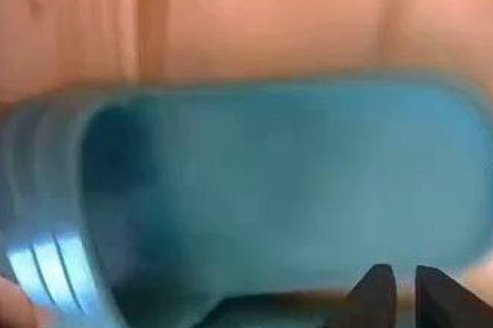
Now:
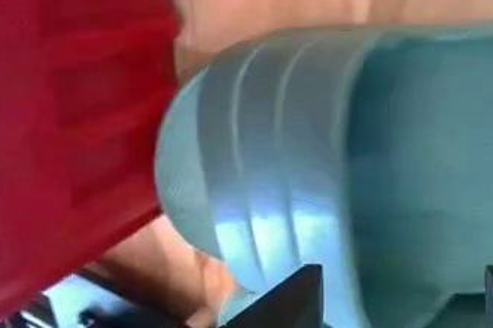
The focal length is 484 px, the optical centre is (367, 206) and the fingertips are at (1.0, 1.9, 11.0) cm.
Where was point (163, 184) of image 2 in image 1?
out of view
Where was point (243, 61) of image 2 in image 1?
[13, 117]
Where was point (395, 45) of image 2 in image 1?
[126, 103]
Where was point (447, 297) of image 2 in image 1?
[217, 301]
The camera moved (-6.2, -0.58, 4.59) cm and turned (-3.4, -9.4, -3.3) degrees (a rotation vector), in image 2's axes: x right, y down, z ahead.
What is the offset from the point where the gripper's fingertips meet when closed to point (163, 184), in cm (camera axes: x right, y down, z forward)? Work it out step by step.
In image 1: out of view, so can't triangulate
Depth by eye ~ 21.3 cm
Right of the camera = (x - centre x) * depth / focal length = (163 - 367) * 21.3 / 484 = -9.0 cm
Down from the camera = (y - centre y) * depth / focal length = (184 - 206) * 21.3 / 484 = -1.0 cm
From the fingertips = (right, down, depth) - fingertips = (-9.0, -1.0, 21.3) - (1.0, 1.9, 11.0) = (-10.0, -2.9, 10.3) cm
Between the fingers? no
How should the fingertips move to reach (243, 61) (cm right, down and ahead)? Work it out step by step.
In image 1: (13, 117)
Lens distortion: small
Corrected for the turn = (13, 117) rotated by (3.4, 9.4, 3.3) degrees = (125, 80)
Disparity in x = 125 - 243 = -118 px
Pixels from centre = 125 - 367 = -242 px
Depth = (focal length * move right - pixels from centre * move ahead) / disparity = (484 * (-6.2) - (-242) * 4.59) / (-118) = (-3000.8 - (-1110.78)) / (-118) = -1890.02 / (-118) = 16.0 cm
Right of the camera = (x - centre x) * depth / focal length = (243 - 367) * 16.0 / 484 = -4.1 cm
Down from the camera = (y - centre y) * depth / focal length = (61 - 206) * 16.0 / 484 = -4.8 cm
From the fingertips = (right, down, depth) - fingertips = (-4.1, -4.8, 16.0) - (1.0, 1.9, 11.0) = (-5.1, -6.7, 5.0) cm
Between the fingers? no
